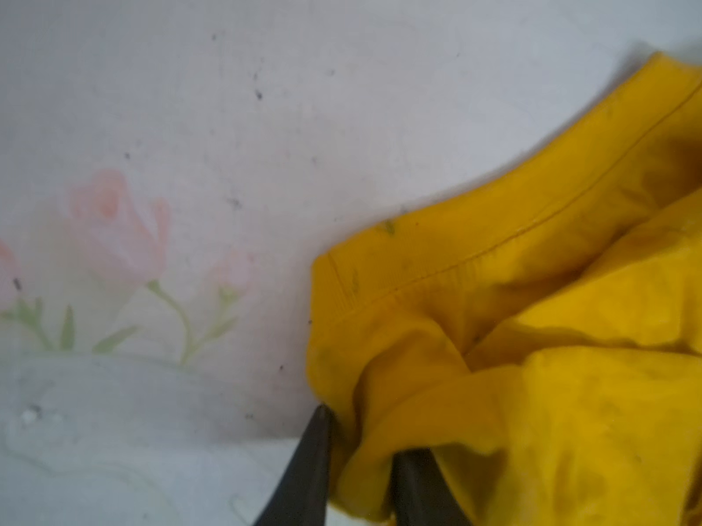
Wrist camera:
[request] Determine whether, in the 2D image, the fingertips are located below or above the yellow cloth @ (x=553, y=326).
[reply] below
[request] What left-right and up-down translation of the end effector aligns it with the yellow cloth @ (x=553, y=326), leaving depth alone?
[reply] 6.8 cm to the right, 2.0 cm up
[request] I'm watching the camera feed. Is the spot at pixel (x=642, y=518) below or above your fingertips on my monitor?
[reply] below
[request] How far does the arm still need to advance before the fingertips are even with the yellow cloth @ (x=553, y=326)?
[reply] 2.0 cm
